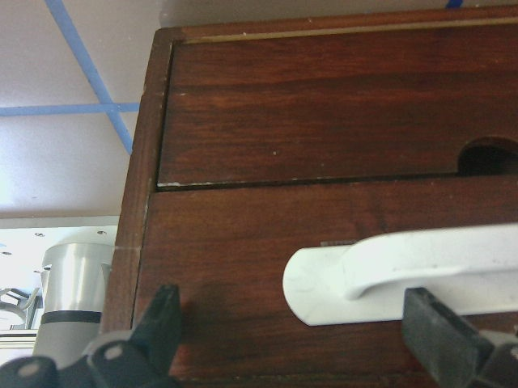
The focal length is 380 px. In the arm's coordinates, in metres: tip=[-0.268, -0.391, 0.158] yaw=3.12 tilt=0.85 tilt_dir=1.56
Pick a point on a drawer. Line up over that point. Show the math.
Drawer: at (227, 267)
Where the gripper would land: (280, 30)
Gap right in the picture ≈ -0.027 m
Gap up in the picture ≈ 0.007 m, after correcting for the viewing angle (in raw pixels, the point is below the landing spot)
Picture right, in the arm's axes = (cos(yaw), sin(yaw)) = (cos(3.12), sin(3.12)) = (-1.000, 0.022)
Picture up, in the arm's axes = (-sin(yaw), cos(yaw)) = (-0.022, -1.000)
Move = gap right × picture right + gap up × picture up = -0.027 × (-1.000, 0.022) + 0.007 × (-0.022, -1.000) = (0.027, -0.008) m
Target = tip + move = (-0.268, -0.391) + (0.027, -0.008) = (-0.241, -0.399) m
Length of the move = √(0.027² + (-0.008)²) = 0.028 m
Lined up before the move (within 0.02 m)? 0.028 ≥ 0.02, so no
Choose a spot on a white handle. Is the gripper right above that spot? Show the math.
White handle: at (388, 271)
Where the gripper would land: (280, 30)
Gap right in the picture ≈ 0.031 m
Gap up in the picture ≈ 0.032 m, after correcting for the viewing angle (in raw pixels, the point is below the landing spot)
Picture right, in the arm's axes = (cos(yaw), sin(yaw)) = (cos(3.12), sin(3.12)) = (-1.000, 0.022)
Picture up, in the arm's axes = (-sin(yaw), cos(yaw)) = (-0.022, -1.000)
Move = gap right × picture right + gap up × picture up = 0.031 × (-1.000, 0.022) + 0.032 × (-0.022, -1.000) = (-0.032, -0.031) m
Target = tip + move = (-0.268, -0.391) + (-0.032, -0.031) = (-0.300, -0.422) m
Length of the move = √((-0.032)² + (-0.031)²) = 0.045 m
Lined up (within 0.02 m)? 0.045 ≥ 0.02, so no
